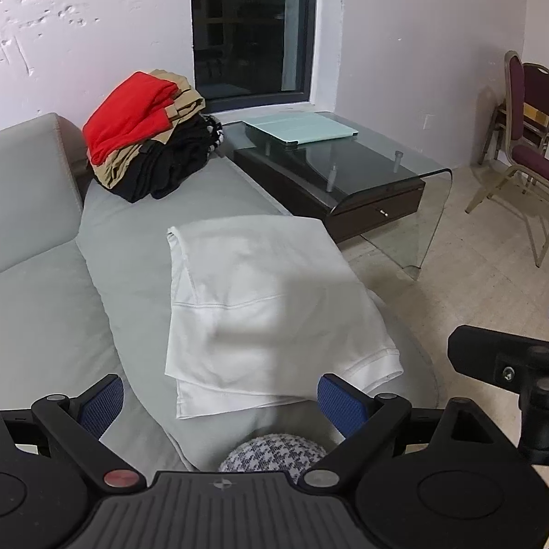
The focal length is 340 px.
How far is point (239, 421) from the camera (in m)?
0.31
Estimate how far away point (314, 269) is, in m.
0.39
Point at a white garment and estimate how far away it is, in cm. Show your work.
Position in the image: (271, 310)
Edge pixels: (170, 322), (368, 295)
Size in the image = √((368 − 170)² + (322 − 295)²) = 200 px
True size ≈ 22.9 cm
Distance from the camera = focal length × true size / size in the image = 340 × 22.9 / 200 = 38.9 cm
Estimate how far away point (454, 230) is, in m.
1.14
